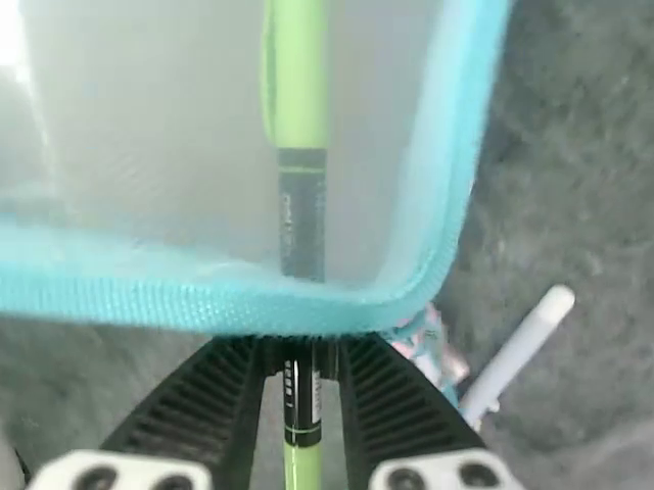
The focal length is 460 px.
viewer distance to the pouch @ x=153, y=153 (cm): 16.2
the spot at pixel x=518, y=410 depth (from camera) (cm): 22.8
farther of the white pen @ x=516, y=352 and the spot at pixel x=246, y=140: white pen @ x=516, y=352
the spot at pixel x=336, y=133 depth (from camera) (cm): 15.9
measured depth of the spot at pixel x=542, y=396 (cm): 22.4
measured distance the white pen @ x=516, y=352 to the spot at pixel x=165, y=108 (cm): 18.0
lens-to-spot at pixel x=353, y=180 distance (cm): 16.4
